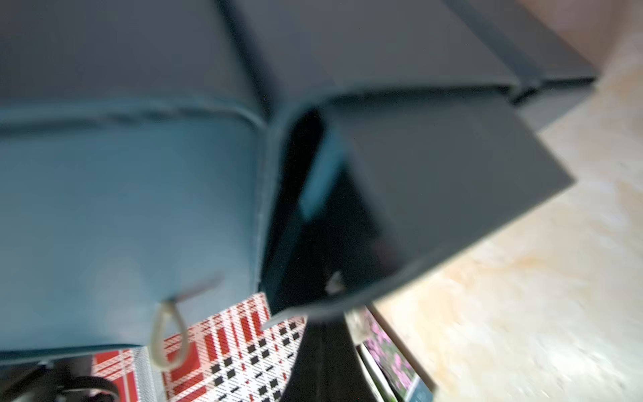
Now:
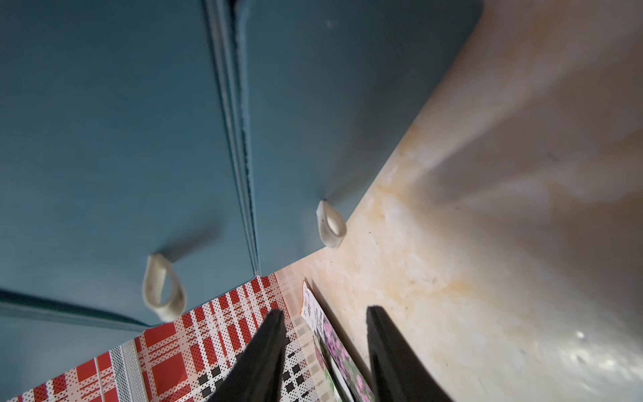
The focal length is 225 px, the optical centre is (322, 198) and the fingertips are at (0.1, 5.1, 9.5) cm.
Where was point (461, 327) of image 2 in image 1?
[524, 294]
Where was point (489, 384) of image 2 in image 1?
[546, 337]
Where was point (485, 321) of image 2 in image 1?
[549, 286]
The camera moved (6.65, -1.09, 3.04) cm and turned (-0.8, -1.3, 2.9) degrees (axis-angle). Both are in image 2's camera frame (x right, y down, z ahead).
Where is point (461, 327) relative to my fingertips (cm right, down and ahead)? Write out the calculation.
In image 1: (524, 294)
Lens distortion: small
Without the rotation = (524, 294) rotated by (0.8, 1.3, -2.9) degrees = (537, 282)
Disparity in x = 537 - 461 = 76 px
Pixels from centre = 537 - 322 = 215 px
Depth = (focal length × move right - pixels from centre × move ahead) / disparity = (225 × 6.65 - 215 × 3.04) / 76 = (1496.25 - 653.6) / 76 = 842.65 / 76 = 11.1 cm
Right of the camera ≈ 6.9 cm
Down from the camera ≈ 5.9 cm
Offset = (right, down, depth) - fingertips = (6.9, 5.9, 11.1) - (0.1, 5.1, 9.5) = (6.8, 0.8, 1.6) cm
Between the fingers? no
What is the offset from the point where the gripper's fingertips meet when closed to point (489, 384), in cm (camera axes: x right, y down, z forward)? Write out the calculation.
In image 1: (546, 337)
Lens distortion: small
Without the rotation = (546, 337) rotated by (0.8, 1.3, -2.9) degrees = (561, 324)
Disparity in x = 561 - 489 = 72 px
Pixels from centre = 561 - 322 = 239 px
Depth = (focal length × move right - pixels from centre × move ahead) / disparity = (225 × 6.65 - 239 × 3.04) / 72 = (1496.25 - 726.56) / 72 = 769.69 / 72 = 10.7 cm
Right of the camera ≈ 8.0 cm
Down from the camera ≈ 8.3 cm
Offset = (right, down, depth) - fingertips = (8.0, 8.3, 10.7) - (0.1, 5.1, 9.5) = (7.9, 3.2, 1.2) cm
Between the fingers? no
